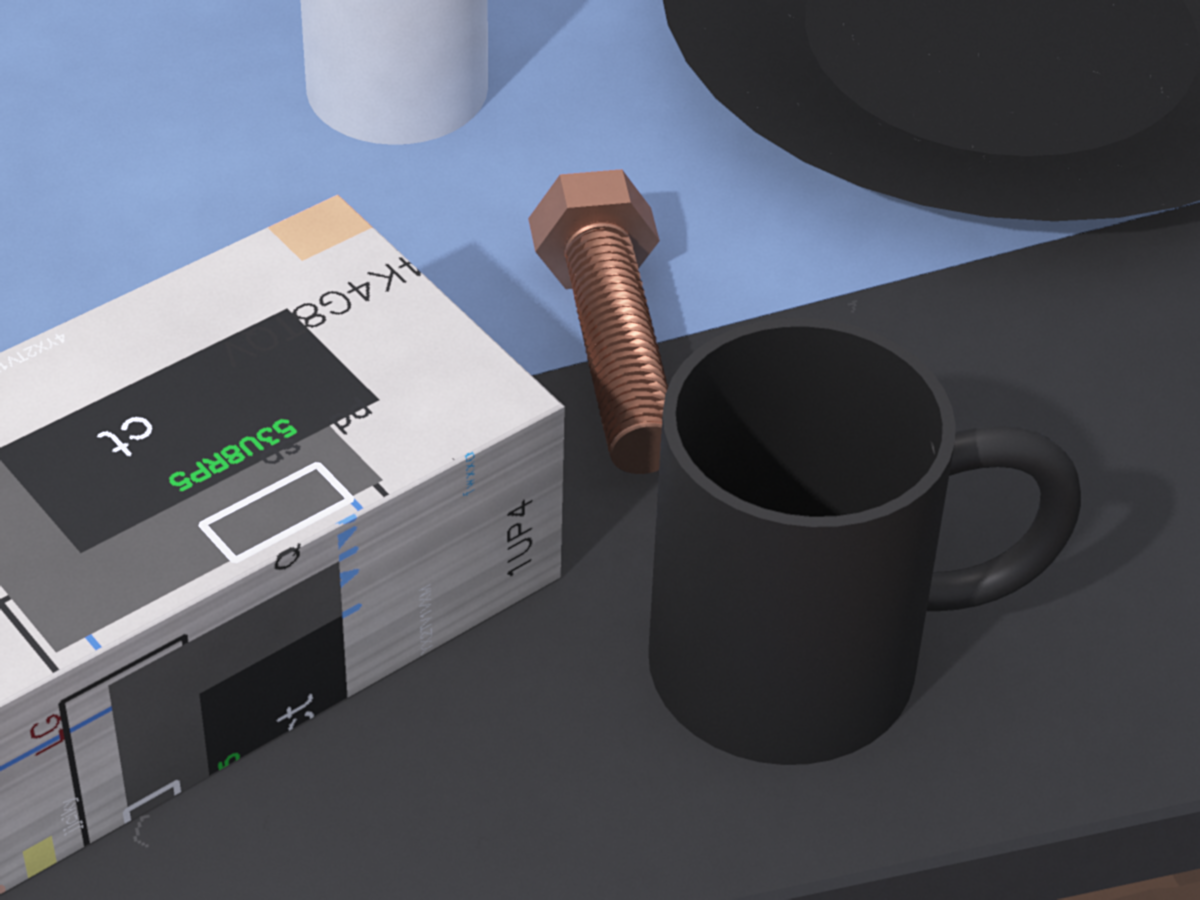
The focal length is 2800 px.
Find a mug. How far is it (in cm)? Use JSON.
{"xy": [818, 593], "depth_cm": 64.5}
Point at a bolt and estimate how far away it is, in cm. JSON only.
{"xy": [610, 302], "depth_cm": 76.9}
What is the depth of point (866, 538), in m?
0.635
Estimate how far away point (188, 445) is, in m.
0.672
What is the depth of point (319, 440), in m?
0.674
